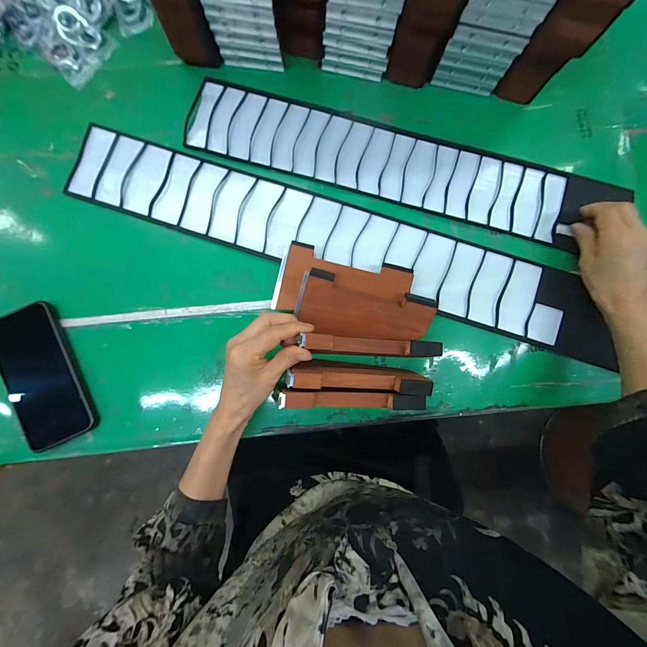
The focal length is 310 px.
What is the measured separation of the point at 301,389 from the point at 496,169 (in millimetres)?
365

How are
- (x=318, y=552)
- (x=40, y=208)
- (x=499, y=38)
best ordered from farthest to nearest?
(x=40, y=208) → (x=499, y=38) → (x=318, y=552)

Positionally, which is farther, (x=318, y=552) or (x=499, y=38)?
(x=499, y=38)

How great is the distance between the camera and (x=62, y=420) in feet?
1.161

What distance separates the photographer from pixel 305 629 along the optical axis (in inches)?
7.34

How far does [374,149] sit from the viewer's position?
0.389m

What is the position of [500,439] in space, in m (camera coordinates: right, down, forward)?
(0.604, 0.395, 1.045)

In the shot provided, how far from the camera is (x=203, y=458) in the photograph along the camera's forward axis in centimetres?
29.6

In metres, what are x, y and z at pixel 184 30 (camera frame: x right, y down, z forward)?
(-0.162, -0.340, 0.356)

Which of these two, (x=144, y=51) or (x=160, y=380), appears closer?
(x=160, y=380)

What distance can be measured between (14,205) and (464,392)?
23.78 inches

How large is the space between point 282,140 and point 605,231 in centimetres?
38.1

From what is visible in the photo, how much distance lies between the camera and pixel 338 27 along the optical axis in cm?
35.2

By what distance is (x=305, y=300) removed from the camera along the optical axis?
1.111ft

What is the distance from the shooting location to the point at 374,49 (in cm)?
36.9

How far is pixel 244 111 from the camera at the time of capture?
0.393 m

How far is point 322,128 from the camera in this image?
1.280 ft

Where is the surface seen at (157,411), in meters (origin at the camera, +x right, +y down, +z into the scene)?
(-0.198, 0.104, 0.365)

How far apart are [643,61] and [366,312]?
510 millimetres

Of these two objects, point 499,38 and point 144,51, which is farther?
point 144,51

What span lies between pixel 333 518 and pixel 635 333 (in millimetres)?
337

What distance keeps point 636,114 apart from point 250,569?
0.689m

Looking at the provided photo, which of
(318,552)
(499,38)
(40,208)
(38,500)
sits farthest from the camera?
(38,500)
